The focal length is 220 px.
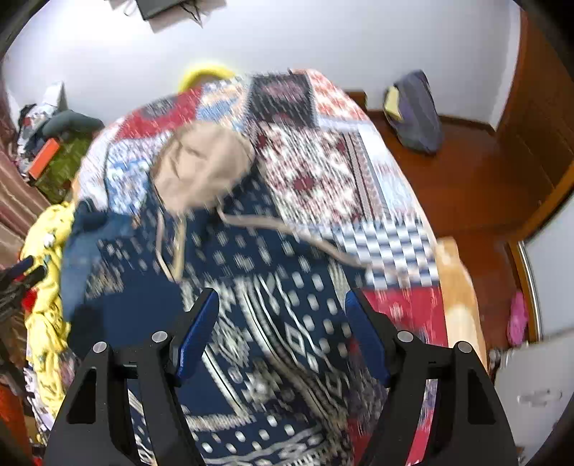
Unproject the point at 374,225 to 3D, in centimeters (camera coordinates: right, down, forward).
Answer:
(12.3, -1.7, 27.3)

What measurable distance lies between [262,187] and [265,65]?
1.029 meters

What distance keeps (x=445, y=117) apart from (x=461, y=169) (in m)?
0.503

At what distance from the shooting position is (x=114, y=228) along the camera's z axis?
1.300 feet

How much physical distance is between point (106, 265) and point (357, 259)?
376mm

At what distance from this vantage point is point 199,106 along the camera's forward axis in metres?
0.453

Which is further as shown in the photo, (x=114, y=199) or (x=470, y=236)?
(x=470, y=236)

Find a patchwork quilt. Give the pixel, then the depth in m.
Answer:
(323, 172), 0.350 m

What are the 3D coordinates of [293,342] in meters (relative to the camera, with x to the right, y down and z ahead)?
(0.011, 0.097, 0.189)

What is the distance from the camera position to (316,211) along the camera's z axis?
0.316 m

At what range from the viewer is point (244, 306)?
0.686 feet

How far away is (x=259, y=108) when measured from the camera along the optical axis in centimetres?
38.2

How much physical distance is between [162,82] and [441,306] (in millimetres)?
1485

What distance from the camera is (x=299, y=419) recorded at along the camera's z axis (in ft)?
0.501

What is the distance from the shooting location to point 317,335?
0.189 meters

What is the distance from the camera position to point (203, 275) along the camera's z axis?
0.227 m

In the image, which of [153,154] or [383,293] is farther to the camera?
[153,154]

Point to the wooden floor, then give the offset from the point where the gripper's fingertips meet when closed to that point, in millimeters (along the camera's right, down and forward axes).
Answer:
(466, 186), offset (977, -310, 710)

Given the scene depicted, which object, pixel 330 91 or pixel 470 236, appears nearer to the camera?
pixel 330 91

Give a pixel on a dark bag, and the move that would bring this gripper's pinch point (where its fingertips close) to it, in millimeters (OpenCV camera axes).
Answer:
(416, 111), offset (713, -705, 735)
